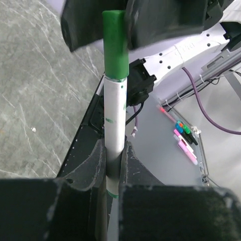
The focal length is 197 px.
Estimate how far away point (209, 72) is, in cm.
71.2
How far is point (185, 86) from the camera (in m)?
0.771
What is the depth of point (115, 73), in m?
0.095
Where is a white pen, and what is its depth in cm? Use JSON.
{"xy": [115, 115], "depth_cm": 10.8}
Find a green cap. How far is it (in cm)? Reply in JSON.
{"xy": [115, 45], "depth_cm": 8.7}
